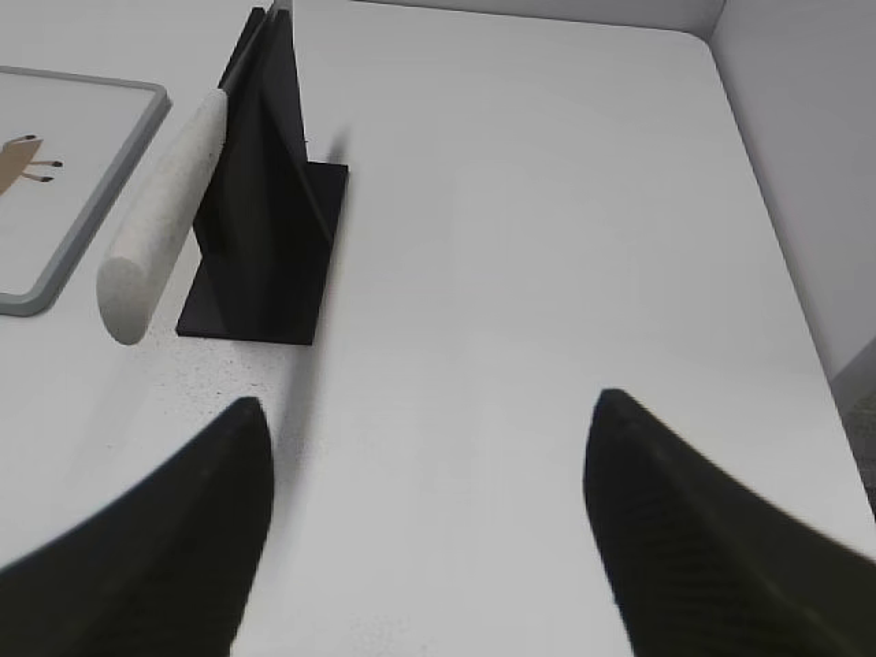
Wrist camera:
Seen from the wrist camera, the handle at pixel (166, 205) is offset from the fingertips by 97 mm left.
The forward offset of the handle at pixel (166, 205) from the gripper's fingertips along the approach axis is 147 mm.
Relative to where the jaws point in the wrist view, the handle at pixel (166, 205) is 2 mm up.
